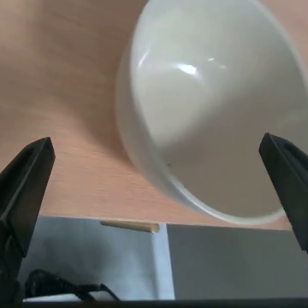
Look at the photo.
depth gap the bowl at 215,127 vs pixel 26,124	5.8 centimeters
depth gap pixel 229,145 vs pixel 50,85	4.3 centimeters
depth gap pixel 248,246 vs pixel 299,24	40.4 centimeters
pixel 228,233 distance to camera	78.8 centimeters
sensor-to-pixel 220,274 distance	81.3 centimeters
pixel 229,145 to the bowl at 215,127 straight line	1.7 centimeters
